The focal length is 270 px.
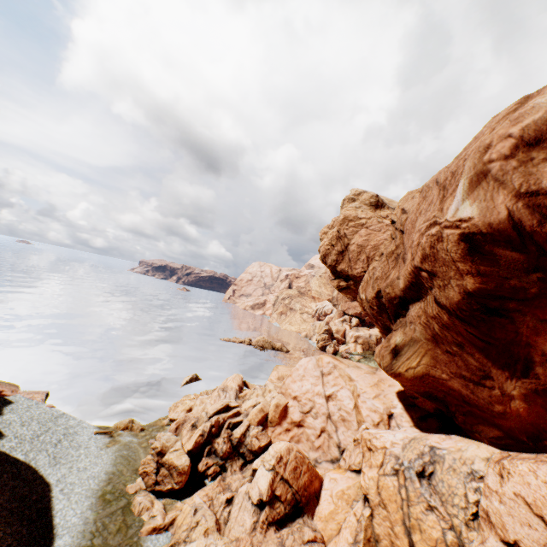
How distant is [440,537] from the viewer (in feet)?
36.3

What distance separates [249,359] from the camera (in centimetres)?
5531

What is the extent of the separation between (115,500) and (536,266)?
24.2 m

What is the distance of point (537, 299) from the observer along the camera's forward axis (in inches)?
366

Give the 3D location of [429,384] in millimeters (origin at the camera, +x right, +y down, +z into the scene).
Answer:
(7637, 5419, 13391)

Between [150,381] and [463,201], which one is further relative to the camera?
[150,381]

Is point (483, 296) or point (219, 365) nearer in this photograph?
point (483, 296)

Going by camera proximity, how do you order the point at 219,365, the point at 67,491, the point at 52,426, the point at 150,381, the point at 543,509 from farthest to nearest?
the point at 219,365 > the point at 150,381 > the point at 52,426 > the point at 67,491 > the point at 543,509

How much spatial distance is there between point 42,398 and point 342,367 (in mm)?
28657

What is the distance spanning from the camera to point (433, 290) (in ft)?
40.3

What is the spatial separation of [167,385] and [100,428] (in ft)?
38.8

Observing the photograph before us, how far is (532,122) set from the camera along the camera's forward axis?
8773 mm

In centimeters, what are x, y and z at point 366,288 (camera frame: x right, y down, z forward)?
(709, 114, 2091)

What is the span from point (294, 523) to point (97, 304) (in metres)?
77.1

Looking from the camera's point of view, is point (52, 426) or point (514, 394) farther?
point (52, 426)

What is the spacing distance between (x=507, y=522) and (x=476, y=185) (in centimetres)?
1207

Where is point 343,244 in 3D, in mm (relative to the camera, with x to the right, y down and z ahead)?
(13228, -5600, 51938)

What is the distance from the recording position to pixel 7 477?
15.7m

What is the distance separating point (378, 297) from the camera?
59.6ft

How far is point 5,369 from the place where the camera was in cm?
3084

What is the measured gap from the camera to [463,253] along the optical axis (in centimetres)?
1033

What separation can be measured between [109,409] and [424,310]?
30.3m

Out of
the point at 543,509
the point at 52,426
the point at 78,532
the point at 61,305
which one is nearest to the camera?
the point at 543,509
